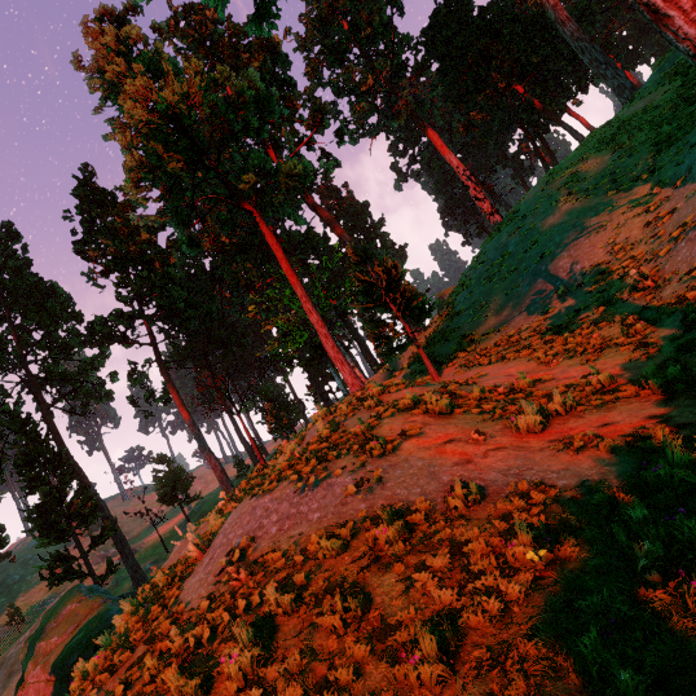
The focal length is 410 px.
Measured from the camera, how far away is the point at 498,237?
2331 centimetres

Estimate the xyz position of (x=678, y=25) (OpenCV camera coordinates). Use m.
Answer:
(3.52, -3.44, 4.76)

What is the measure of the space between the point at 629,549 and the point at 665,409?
394 cm

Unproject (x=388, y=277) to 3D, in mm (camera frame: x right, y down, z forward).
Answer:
(1450, -2545, 15358)

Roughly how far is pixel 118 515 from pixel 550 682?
8784 centimetres

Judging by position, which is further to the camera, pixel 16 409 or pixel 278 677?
pixel 16 409

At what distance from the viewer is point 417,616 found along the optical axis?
13.8 feet

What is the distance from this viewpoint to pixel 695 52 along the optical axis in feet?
15.7

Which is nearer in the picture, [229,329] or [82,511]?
[82,511]

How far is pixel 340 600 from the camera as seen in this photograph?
4.66 m

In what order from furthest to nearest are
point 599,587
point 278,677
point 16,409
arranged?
point 16,409 > point 278,677 > point 599,587

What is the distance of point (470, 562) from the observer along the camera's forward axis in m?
4.60

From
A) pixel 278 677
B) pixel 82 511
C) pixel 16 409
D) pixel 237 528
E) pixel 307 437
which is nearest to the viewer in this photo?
pixel 278 677

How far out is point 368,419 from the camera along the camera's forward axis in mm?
10436

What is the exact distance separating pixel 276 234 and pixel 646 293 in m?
36.2

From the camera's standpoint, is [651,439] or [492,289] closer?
[651,439]

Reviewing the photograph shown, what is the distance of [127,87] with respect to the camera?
1556 centimetres

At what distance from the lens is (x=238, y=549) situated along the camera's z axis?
23.4 ft

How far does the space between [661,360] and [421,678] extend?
854 cm

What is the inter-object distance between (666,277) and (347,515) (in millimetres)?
11206

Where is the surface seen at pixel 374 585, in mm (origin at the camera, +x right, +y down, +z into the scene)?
(310, 2869, 4902)

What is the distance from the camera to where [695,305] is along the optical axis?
9.83m

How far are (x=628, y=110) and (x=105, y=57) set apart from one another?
88.8ft
